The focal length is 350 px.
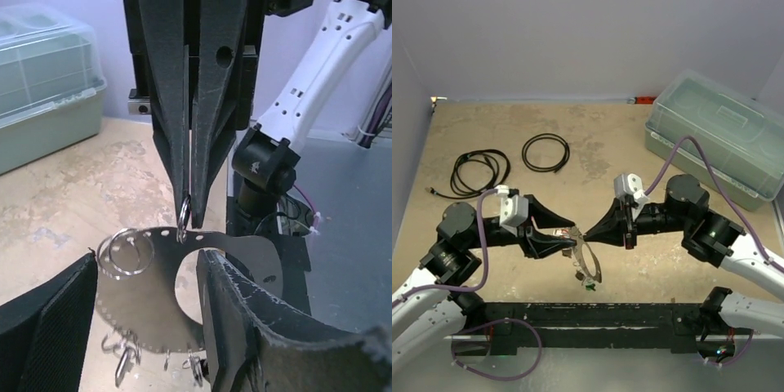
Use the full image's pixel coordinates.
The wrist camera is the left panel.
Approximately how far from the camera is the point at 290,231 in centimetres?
57.1

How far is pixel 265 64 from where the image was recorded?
725 mm

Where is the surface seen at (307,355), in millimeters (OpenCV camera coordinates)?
(14, 20, 44)

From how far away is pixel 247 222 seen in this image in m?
0.566

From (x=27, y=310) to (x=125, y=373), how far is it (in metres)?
0.352

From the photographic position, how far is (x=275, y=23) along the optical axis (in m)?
0.672

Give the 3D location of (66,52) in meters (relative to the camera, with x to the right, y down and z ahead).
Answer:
(-0.213, -0.235, 0.562)

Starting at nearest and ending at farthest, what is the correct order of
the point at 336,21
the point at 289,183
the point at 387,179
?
1. the point at 336,21
2. the point at 289,183
3. the point at 387,179

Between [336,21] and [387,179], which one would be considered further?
[387,179]

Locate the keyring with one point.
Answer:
(146, 286)

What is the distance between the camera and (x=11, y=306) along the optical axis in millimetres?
87

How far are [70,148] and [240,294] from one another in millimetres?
643

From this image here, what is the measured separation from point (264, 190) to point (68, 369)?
0.443m

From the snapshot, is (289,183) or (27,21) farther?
(27,21)

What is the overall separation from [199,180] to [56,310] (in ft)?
0.307

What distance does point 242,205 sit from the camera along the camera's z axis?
56.3cm

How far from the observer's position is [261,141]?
1.623ft

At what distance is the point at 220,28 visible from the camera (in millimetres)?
159
